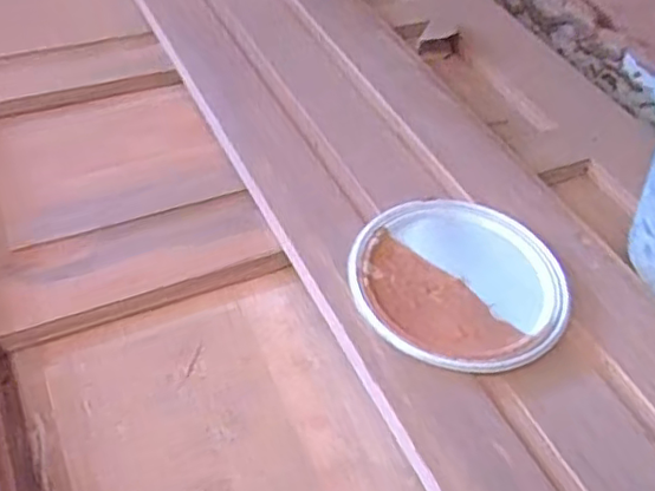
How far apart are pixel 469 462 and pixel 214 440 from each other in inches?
7.14

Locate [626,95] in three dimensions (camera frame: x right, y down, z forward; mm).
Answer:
(439, -222, 1018)

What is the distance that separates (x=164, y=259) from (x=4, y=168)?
21.2 cm

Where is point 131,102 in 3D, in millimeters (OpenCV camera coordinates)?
(-218, -160, 771)

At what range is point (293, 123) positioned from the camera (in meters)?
0.90

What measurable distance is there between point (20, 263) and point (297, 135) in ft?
1.33

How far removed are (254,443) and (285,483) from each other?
0.04 meters

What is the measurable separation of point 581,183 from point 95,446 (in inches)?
21.31

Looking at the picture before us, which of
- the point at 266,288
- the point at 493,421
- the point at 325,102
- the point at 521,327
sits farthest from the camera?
the point at 325,102

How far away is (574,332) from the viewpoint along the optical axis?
0.54m

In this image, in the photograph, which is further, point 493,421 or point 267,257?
point 267,257

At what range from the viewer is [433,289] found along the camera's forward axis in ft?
1.87

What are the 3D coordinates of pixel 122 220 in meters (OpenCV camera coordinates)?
(-0.191, -0.024, 0.643)

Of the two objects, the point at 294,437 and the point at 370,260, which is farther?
the point at 370,260

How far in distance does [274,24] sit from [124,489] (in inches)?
24.02

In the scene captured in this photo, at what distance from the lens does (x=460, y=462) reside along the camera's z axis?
0.48 metres

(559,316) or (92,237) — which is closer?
(559,316)

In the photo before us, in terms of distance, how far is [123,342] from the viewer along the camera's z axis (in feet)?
1.83

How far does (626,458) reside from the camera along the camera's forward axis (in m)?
0.47

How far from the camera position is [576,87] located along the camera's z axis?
1.04 metres

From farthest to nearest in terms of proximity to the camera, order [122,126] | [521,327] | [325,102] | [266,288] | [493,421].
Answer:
[325,102], [122,126], [266,288], [521,327], [493,421]

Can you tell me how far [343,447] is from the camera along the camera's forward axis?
500 millimetres

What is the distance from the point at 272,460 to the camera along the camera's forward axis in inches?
19.38
